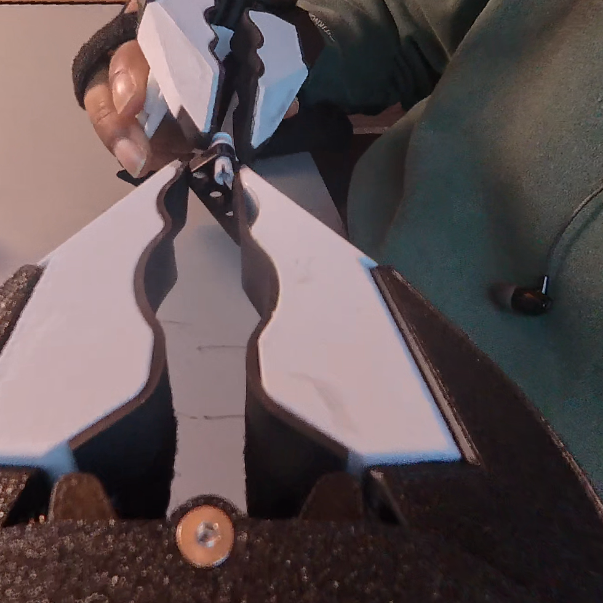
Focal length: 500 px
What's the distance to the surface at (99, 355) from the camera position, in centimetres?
Approx. 7.6 centimetres
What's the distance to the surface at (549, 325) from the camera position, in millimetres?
Approx. 225 millimetres
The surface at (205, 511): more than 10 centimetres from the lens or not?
No
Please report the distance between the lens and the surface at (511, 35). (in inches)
Approx. 10.0 inches
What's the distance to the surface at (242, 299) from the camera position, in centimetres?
Approx. 27.7 centimetres
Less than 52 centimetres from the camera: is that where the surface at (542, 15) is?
Yes
